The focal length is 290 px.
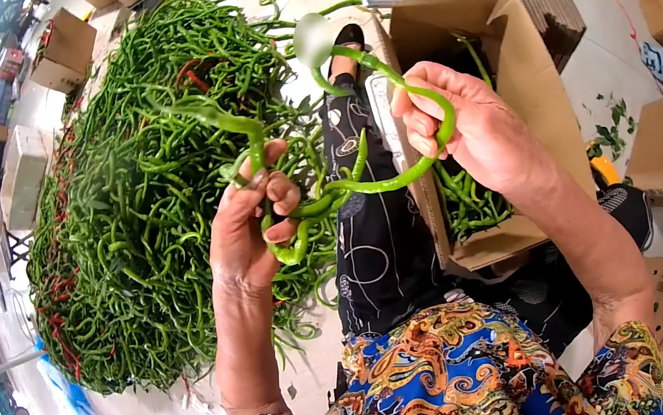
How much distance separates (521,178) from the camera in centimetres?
17.9

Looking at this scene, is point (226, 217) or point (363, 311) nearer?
point (226, 217)

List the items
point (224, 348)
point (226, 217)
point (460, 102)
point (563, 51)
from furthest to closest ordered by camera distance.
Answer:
point (563, 51), point (224, 348), point (226, 217), point (460, 102)

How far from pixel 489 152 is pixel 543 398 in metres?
0.233

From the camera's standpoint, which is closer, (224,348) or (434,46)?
(224,348)

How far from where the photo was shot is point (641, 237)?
0.739ft

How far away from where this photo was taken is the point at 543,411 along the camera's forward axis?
15.8 centimetres

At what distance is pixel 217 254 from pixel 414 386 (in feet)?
0.780

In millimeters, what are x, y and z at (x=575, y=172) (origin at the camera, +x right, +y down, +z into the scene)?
(320, -46, 284)

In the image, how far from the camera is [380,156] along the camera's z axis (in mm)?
378

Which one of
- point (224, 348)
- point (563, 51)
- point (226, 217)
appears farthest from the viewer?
point (563, 51)

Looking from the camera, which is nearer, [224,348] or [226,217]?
[226,217]

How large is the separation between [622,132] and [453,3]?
79.8 cm

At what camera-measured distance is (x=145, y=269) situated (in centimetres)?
58.7

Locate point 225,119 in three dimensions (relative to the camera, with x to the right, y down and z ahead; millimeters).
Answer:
(-83, -66, 207)

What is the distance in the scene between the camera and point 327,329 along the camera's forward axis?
73.0 centimetres

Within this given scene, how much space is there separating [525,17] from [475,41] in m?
0.151

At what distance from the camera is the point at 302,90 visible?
0.751m

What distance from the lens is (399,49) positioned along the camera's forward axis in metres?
0.454

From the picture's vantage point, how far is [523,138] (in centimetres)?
16.4

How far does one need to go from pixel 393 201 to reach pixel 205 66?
25.65 inches

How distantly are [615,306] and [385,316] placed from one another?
0.317 metres

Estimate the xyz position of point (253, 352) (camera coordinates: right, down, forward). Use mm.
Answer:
(-91, 161, 289)
